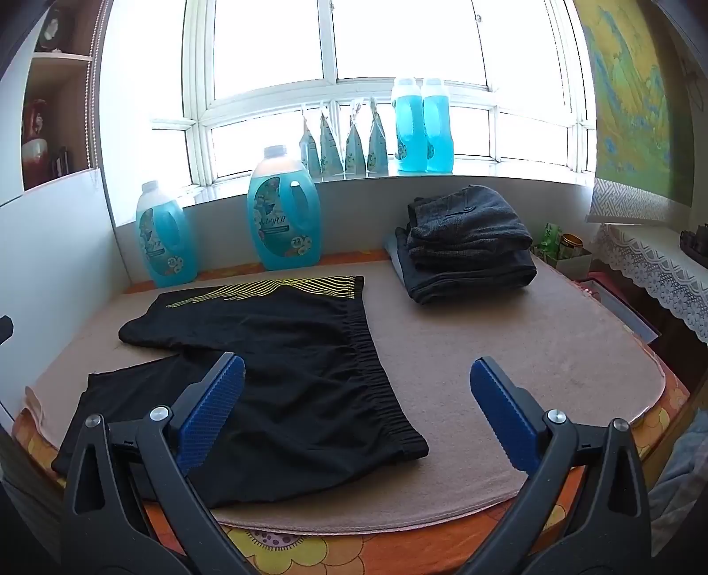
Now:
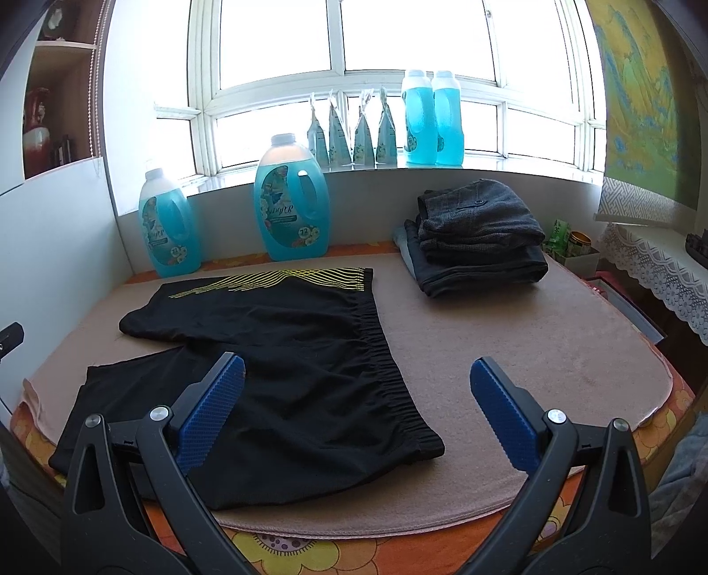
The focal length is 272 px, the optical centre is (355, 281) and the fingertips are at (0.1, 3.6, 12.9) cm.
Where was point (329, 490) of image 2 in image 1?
[315, 489]
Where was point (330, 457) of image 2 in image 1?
[318, 457]
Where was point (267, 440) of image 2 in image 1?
[259, 442]
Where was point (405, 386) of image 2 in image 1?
[392, 390]
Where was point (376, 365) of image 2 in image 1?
[364, 370]
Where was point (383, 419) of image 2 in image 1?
[369, 422]
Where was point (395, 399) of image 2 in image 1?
[382, 402]
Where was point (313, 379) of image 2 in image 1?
[303, 384]
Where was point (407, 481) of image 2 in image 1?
[391, 480]
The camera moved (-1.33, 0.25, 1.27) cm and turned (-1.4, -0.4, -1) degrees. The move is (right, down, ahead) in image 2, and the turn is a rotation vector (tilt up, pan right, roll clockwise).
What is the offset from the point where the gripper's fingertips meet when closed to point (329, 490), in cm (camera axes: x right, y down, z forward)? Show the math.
Match in image 1: (315, 489)
Lens distortion: too large to triangulate
Depth ≈ 16.4 cm
Right of the camera ≈ -2.0 cm
Down from the camera ≈ 16.2 cm
From the fingertips = (right, down, depth) - fingertips = (-2.0, 16.2, 16.4) - (0.1, 3.6, 12.9) = (-2.1, 12.6, 3.5) cm
Between the fingers? no
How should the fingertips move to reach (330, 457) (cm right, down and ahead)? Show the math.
Match in image 1: (318, 457)
Lens distortion: too large to triangulate
Depth ≈ 19.2 cm
Right of the camera ≈ -2.0 cm
Down from the camera ≈ 14.7 cm
From the fingertips = (right, down, depth) - fingertips = (-2.0, 14.7, 19.2) - (0.1, 3.6, 12.9) = (-2.1, 11.1, 6.3) cm
Between the fingers? no
